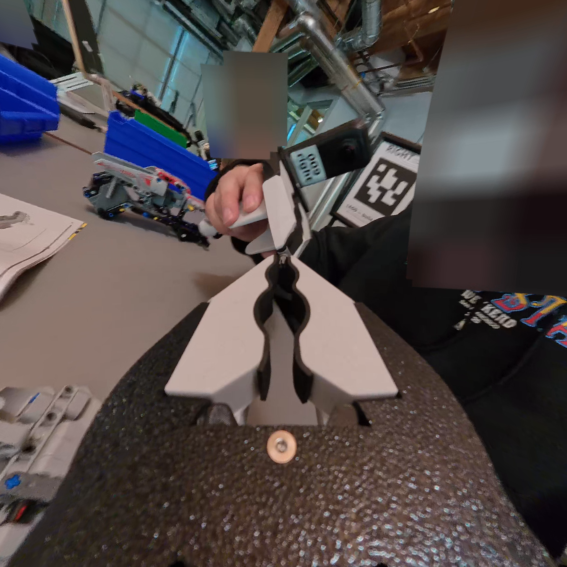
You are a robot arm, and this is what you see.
Which lies at the greater depth: point (396,13) or the grey sub-assembly near (33,435)? Return JSON.
Answer: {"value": "point (396,13)"}
